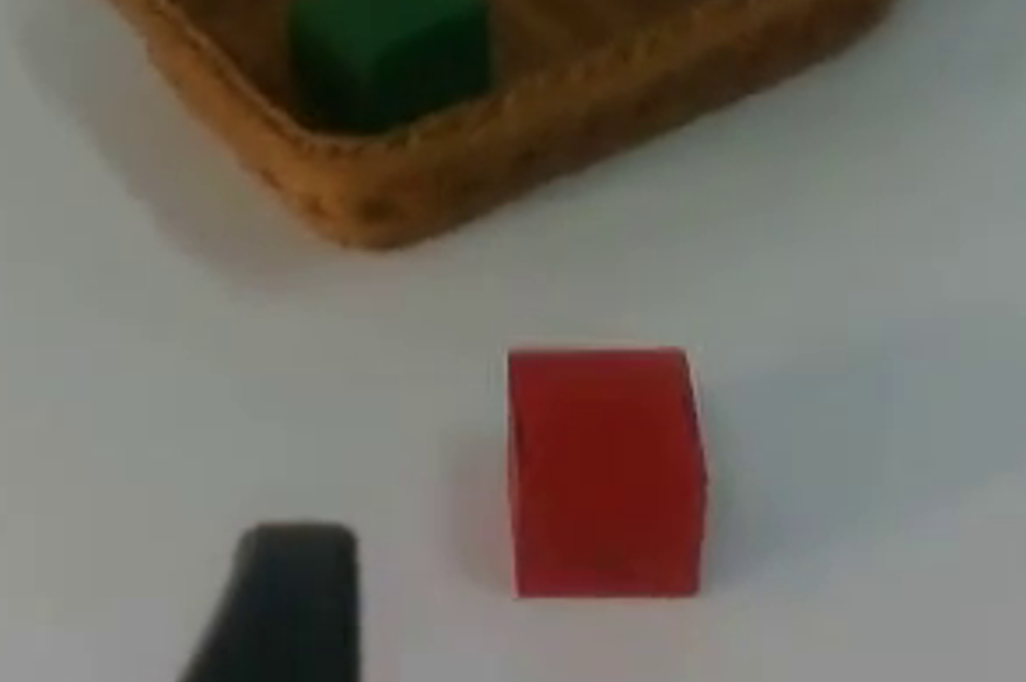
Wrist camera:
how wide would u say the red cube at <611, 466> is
Somewhere near 5.0 cm.
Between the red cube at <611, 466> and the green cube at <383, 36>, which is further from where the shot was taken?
The green cube.
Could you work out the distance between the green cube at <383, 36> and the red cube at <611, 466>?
Just about 18.3 cm.
